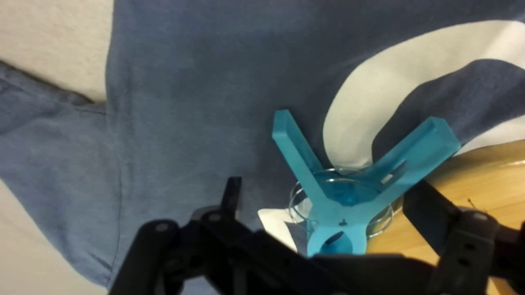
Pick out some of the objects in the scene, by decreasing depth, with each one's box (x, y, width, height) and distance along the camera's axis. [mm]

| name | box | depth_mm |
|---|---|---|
| clear glass cup | [289, 168, 113, 75] | 194 |
| blue plastic clip | [272, 110, 189, 146] | 156 |
| blue t-shirt | [0, 0, 525, 286] | 151 |

